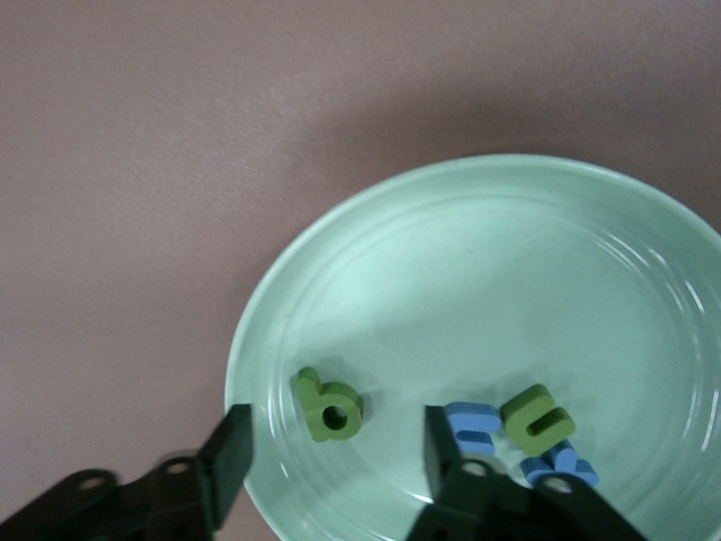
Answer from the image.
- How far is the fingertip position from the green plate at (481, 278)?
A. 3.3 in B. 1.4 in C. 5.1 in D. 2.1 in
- A
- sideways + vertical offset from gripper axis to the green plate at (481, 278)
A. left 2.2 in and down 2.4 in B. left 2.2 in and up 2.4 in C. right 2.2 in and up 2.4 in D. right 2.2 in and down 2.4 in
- C
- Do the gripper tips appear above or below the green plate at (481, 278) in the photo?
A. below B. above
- A
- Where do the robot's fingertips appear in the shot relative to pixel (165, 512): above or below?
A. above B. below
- A
